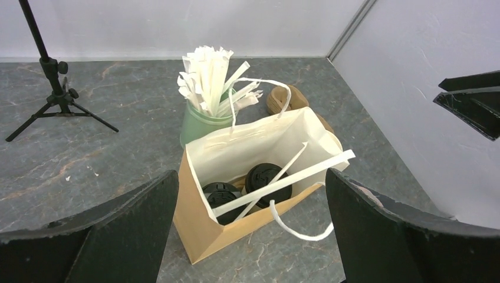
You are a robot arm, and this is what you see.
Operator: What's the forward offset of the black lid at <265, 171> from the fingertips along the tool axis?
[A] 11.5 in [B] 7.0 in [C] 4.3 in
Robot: [B]
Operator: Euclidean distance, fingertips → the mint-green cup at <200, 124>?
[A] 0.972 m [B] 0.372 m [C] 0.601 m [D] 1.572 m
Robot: [B]
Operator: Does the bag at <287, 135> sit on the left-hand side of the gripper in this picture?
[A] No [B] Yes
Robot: [A]
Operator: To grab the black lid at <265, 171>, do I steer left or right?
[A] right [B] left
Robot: [A]
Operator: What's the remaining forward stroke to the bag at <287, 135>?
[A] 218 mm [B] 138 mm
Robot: [A]
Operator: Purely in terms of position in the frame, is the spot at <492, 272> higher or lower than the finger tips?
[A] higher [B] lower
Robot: [B]
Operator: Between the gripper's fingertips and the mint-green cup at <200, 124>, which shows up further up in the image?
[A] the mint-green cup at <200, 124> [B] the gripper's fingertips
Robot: [A]
